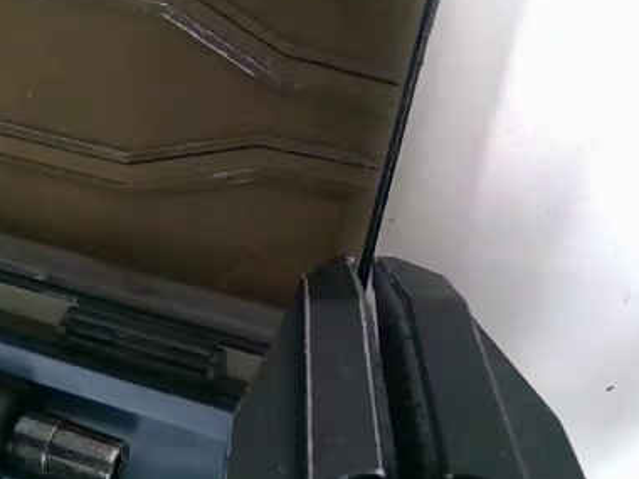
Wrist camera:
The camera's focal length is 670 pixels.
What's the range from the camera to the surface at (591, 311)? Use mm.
112
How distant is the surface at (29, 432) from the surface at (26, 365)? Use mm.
11
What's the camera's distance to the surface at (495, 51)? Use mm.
112
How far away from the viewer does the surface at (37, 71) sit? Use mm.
112
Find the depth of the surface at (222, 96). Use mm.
109
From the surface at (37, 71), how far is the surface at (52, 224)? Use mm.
27
